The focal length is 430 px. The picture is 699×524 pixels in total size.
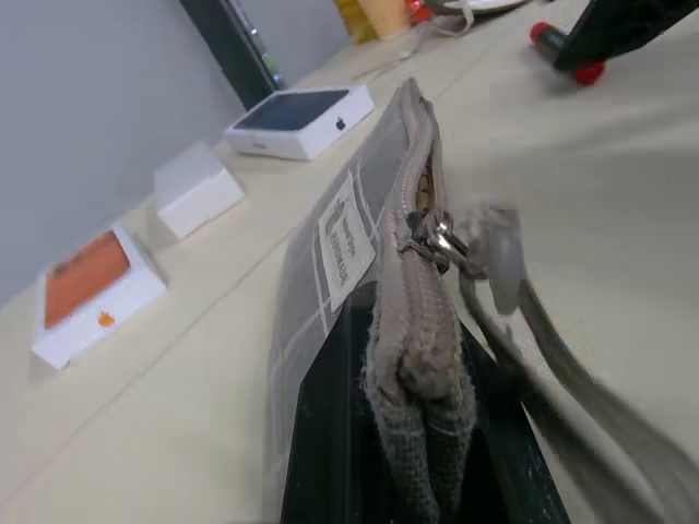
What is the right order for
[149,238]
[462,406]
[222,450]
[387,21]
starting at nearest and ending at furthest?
[462,406] → [222,450] → [149,238] → [387,21]

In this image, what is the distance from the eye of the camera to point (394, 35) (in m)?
0.631

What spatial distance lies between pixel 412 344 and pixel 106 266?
0.357 m

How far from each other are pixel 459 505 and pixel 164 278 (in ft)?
1.099

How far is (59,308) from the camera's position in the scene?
324 millimetres

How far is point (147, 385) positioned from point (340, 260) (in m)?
0.167

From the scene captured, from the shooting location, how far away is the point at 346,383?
2.52 inches

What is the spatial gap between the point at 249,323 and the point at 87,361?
146mm

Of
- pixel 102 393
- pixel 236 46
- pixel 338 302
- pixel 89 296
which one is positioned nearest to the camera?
pixel 338 302

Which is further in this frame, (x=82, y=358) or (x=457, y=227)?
(x=82, y=358)

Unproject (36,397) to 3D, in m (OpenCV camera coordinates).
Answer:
(-0.218, 0.093, 0.300)

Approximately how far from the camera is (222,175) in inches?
15.18

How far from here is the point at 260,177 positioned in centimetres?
42.7

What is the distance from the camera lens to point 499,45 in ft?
1.319

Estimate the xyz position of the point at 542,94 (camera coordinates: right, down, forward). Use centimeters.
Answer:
(12.7, -11.2, 28.2)

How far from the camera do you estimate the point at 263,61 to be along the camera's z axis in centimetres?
93.7

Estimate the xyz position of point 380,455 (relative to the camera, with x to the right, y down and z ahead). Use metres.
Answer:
(0.004, 0.026, 0.058)

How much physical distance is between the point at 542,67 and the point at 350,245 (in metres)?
0.267

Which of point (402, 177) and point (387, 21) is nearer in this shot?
point (402, 177)

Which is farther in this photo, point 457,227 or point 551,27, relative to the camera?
point 551,27

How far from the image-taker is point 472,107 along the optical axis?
0.320m

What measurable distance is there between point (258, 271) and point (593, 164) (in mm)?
201

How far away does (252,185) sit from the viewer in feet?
1.381
